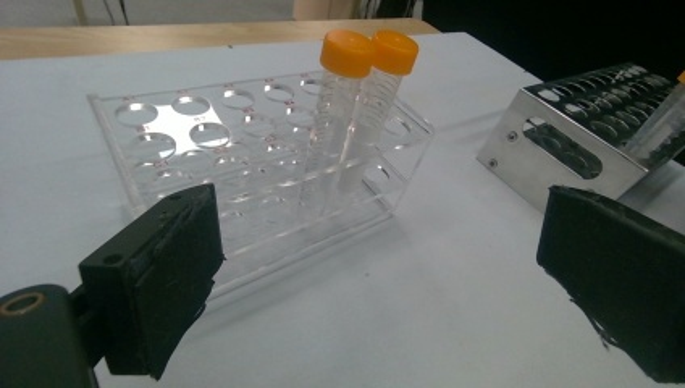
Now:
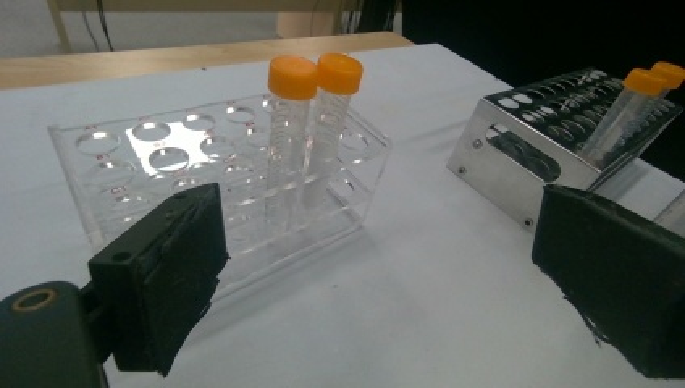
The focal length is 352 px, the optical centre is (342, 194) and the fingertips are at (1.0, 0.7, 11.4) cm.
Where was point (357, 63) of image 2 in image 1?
[413, 42]
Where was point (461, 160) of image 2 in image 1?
[492, 153]
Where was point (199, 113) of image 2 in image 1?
[237, 90]
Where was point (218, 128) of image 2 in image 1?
[257, 106]
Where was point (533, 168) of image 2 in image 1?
[571, 164]
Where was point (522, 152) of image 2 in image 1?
[559, 147]
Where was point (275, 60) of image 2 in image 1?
[329, 34]
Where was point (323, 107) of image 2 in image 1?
[370, 88]
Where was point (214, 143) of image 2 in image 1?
[253, 120]
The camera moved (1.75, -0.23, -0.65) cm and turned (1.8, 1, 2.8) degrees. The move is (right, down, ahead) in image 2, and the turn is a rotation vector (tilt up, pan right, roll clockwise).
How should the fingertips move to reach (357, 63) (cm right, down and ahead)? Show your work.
Match in image 1: (413, 42)
Lens distortion: small
Corrected for the turn = (413, 42) rotated by (-1.8, -1, -2.8) degrees = (399, 52)
Disparity in x = 399 - 357 = 42 px
Pixels from centre = 399 - 342 = 57 px
Depth = (focal length * move right - pixels from centre * move ahead) / disparity = (352 * 1.75 - 57 * (-0.65)) / 42 = (616 - (-37.05)) / 42 = 653.05 / 42 = 15.5 cm
Right of the camera = (x - centre x) * depth / focal length = (357 - 342) * 15.5 / 352 = 0.7 cm
Down from the camera = (y - centre y) * depth / focal length = (63 - 194) * 15.5 / 352 = -5.8 cm
Offset = (right, down, depth) - fingertips = (0.7, -5.8, 15.5) - (1.0, 0.7, 11.4) = (-0.3, -6.5, 4.1) cm
If I closed now, would that point be between the fingertips? no
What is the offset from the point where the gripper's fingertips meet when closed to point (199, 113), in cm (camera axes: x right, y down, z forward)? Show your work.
Match in image 1: (237, 90)
Lens distortion: small
Corrected for the turn = (237, 90) rotated by (-1.8, -1, -2.8) degrees = (227, 107)
Disparity in x = 227 - 199 = 28 px
Pixels from centre = 227 - 342 = -115 px
Depth = (focal length * move right - pixels from centre * move ahead) / disparity = (352 * 1.75 - (-115) * (-0.65)) / 28 = (616 - 74.75) / 28 = 541.25 / 28 = 19.3 cm
Right of the camera = (x - centre x) * depth / focal length = (199 - 342) * 19.3 / 352 = -7.8 cm
Down from the camera = (y - centre y) * depth / focal length = (113 - 194) * 19.3 / 352 = -4.4 cm
Offset = (right, down, depth) - fingertips = (-7.8, -4.4, 19.3) - (1.0, 0.7, 11.4) = (-8.8, -5.1, 7.9) cm
If I closed now, would that point be between the fingertips? no
